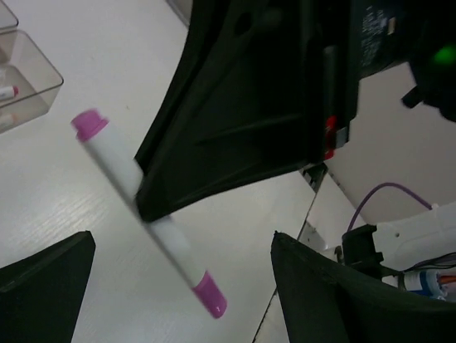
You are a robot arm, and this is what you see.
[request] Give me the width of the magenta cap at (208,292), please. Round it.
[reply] around 1 cm
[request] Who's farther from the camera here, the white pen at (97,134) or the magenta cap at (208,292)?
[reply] the magenta cap
